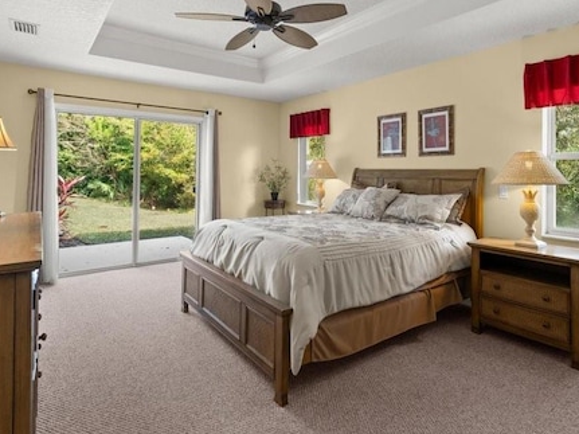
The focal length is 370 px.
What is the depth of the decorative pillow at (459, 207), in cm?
358.1
